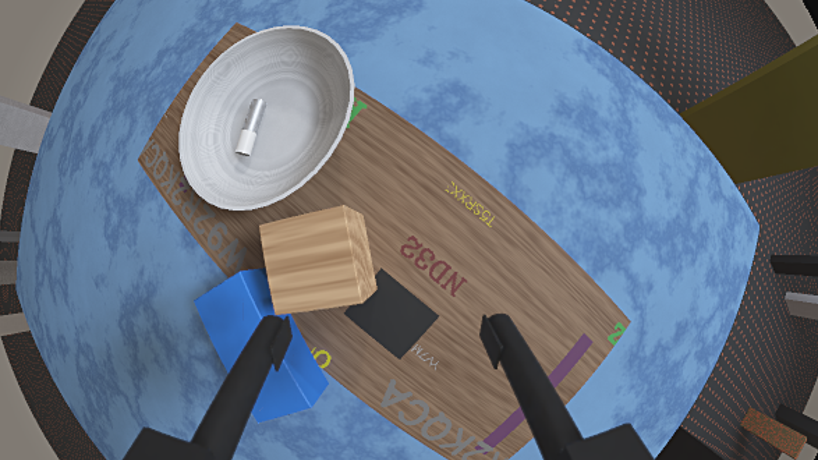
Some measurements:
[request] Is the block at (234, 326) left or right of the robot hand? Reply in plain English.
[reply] Going by the photo, left.
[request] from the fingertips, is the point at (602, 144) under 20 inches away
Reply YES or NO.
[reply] YES
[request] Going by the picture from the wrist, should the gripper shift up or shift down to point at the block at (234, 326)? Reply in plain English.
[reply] In the picture, down.
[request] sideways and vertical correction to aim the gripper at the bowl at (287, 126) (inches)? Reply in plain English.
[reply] Move 3.3 inches left and 3.6 inches up.
